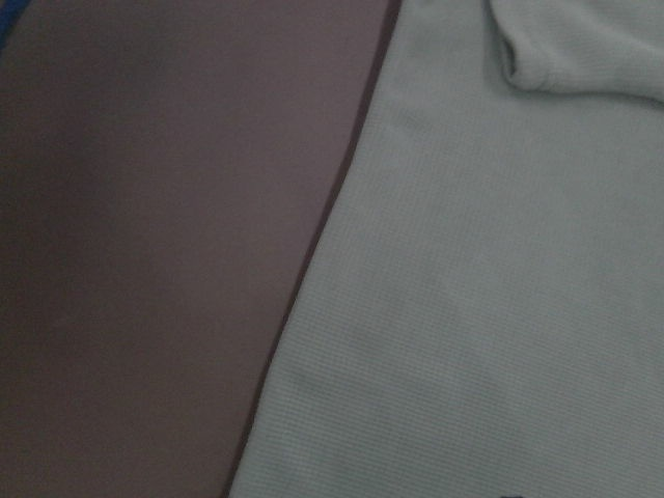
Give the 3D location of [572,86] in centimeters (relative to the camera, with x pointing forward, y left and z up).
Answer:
(23.5, -11.7, 8.1)

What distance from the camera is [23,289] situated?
0.180 m

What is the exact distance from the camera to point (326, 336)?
0.196 meters

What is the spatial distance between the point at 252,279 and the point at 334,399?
59mm

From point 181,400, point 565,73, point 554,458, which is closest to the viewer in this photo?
point 181,400

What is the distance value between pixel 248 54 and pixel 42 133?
0.090 metres

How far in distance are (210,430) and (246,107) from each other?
5.21 inches

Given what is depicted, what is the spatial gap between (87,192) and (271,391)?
10.6 centimetres

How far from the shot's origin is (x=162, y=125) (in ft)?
0.653

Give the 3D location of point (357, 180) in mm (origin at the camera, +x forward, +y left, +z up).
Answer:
(209, -11, 31)

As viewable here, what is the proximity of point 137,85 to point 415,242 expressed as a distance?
5.28 inches

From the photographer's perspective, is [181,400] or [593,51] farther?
[593,51]

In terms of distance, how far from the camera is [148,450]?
0.588 ft

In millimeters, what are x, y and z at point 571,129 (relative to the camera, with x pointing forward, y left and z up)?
(234, -116, 60)

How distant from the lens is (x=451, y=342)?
20.7 cm

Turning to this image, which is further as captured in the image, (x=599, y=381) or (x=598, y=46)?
(x=598, y=46)

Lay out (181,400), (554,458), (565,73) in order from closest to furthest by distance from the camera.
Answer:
(181,400)
(554,458)
(565,73)

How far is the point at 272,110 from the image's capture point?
0.685 feet

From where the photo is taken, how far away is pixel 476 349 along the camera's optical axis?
208 mm

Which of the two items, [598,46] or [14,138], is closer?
[14,138]

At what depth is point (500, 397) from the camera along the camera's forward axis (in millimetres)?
207

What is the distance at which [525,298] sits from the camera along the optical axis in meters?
0.216

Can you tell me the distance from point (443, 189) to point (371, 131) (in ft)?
0.136
